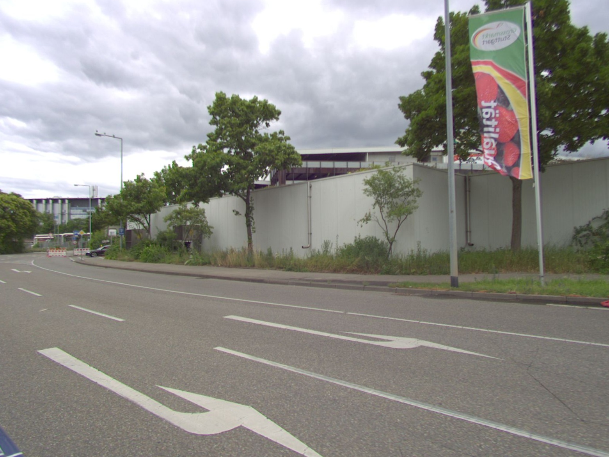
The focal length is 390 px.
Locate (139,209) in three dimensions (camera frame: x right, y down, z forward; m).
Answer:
(-13.47, -1.49, 31.34)

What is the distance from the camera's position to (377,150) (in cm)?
7257

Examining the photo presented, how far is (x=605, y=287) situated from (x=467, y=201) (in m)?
10.5

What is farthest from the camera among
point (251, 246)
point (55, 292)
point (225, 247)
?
point (225, 247)

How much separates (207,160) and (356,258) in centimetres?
871

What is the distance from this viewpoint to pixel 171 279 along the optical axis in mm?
17220

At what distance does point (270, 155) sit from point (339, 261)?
24.1 ft

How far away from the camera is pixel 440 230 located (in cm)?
1803

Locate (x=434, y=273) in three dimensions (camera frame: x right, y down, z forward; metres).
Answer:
(4.92, 1.65, 14.90)

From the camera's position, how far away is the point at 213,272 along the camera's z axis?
18.5 metres

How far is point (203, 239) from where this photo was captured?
2966cm

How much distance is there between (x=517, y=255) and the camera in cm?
1487

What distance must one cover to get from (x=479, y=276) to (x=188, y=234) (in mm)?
21167

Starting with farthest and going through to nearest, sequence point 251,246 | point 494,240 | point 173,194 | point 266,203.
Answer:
point 173,194 → point 266,203 → point 251,246 → point 494,240

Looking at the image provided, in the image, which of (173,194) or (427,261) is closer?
(427,261)

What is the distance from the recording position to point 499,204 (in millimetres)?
18916

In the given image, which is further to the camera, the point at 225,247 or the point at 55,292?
the point at 225,247

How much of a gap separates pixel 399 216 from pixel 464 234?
4901mm

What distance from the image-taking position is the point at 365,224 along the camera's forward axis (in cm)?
1843

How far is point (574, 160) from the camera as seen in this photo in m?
16.8

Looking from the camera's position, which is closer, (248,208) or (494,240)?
(494,240)

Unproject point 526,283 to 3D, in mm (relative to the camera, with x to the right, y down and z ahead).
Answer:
(6281, 1512, 11238)

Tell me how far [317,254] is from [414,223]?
5982 mm
